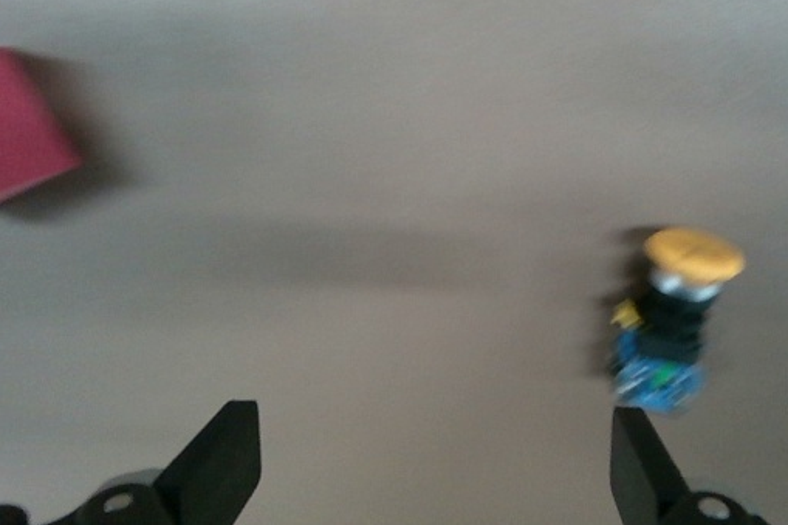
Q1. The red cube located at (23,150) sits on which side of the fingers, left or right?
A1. left

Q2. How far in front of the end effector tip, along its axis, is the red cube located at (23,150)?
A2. 3.6 in

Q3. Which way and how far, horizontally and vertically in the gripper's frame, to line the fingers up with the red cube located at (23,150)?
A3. 7.0 in left / 3.2 in up

